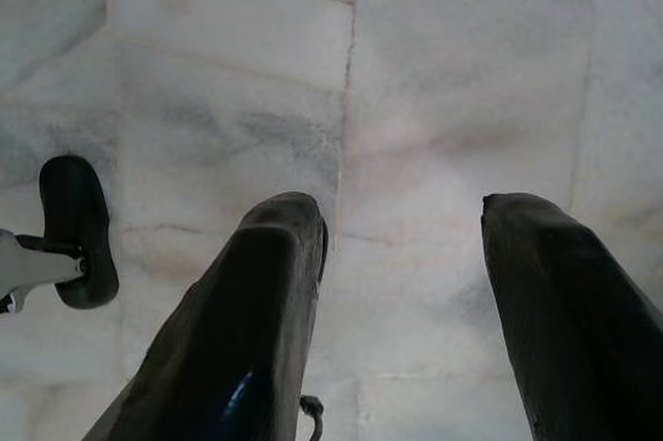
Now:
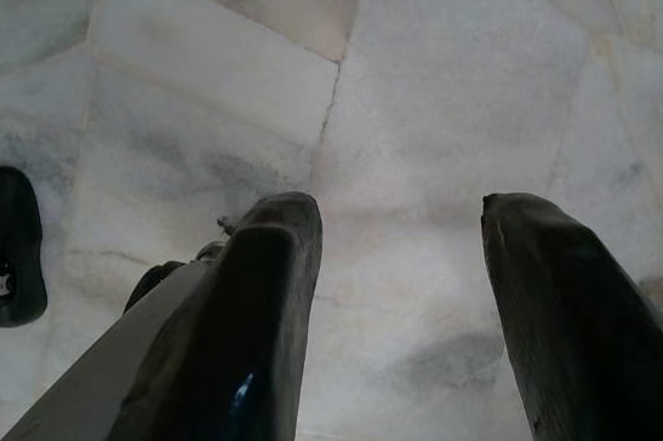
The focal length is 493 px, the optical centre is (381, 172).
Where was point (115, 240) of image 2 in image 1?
[167, 213]
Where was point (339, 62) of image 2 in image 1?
[353, 3]
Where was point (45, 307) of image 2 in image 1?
[117, 286]
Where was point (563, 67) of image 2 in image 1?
out of view
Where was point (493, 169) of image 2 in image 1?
[525, 83]
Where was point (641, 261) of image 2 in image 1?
out of view
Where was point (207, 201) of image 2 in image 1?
[247, 161]
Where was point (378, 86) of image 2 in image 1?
[395, 19]
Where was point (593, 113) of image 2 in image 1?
[618, 9]
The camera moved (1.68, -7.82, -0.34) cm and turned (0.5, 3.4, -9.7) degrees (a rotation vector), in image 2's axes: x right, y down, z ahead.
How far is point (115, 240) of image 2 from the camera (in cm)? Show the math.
In image 1: (167, 213)
Lens distortion: small
Without the rotation = (167, 213) rotated by (-0.5, -3.4, 9.7) degrees = (127, 178)
Shift in y = 178 - 240 = -62 px
Pixels from centre = 178 - 172 = 6 px
Depth = (focal length × move down - pixels from centre × move ahead) / shift = (493 × (-7.82) - 6 × (-0.34)) / (-62) = (-3855.26 - (-2.04)) / (-62) = -3853.22 / (-62) = 62.1 cm
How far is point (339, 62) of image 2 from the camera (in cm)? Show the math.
In image 1: (353, 3)
Lens distortion: small
Without the rotation = (353, 3) rotated by (-0.5, -3.4, 9.7) degrees = (352, 2)
Shift in y = 2 - 62 = -60 px
Pixels from centre = 2 - 172 = -170 px
Depth = (focal length × move down - pixels from centre × move ahead) / shift = (493 × (-7.82) - (-170) × (-0.34)) / (-60) = (-3855.26 - 57.8) / (-60) = -3913.06 / (-60) = 65.2 cm
